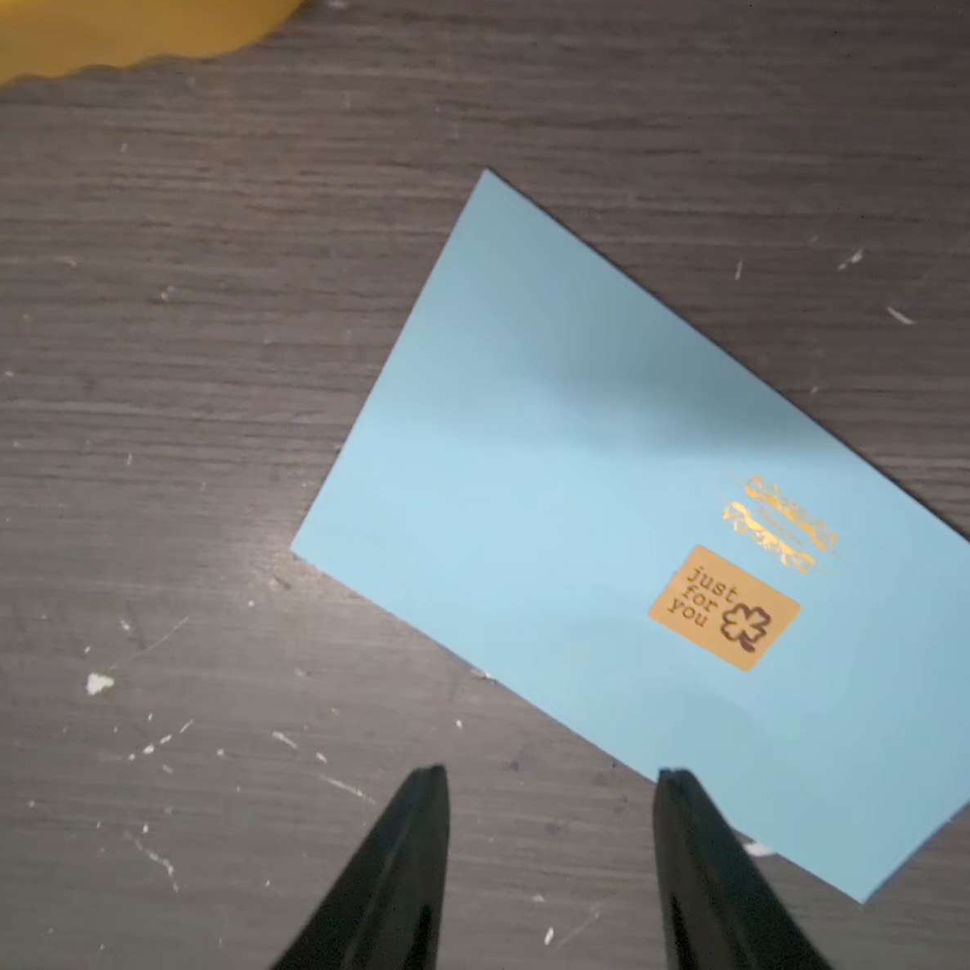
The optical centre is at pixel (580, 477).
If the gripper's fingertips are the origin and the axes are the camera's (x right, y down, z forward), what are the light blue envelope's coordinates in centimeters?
-0.1, -5.9, 5.4

